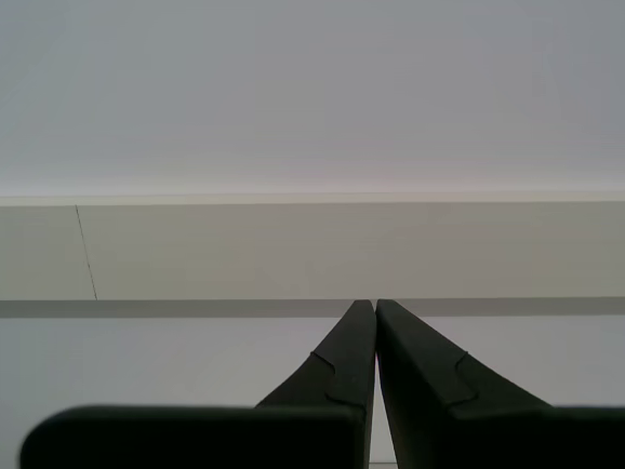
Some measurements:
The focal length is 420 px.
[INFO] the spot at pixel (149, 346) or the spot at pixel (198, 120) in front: The spot at pixel (198, 120).
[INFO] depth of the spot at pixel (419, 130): 43.9 centimeters.
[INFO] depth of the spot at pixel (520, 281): 46.3 centimeters.
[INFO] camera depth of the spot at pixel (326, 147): 44.8 centimeters.
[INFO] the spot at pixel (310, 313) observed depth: 49.6 centimeters.
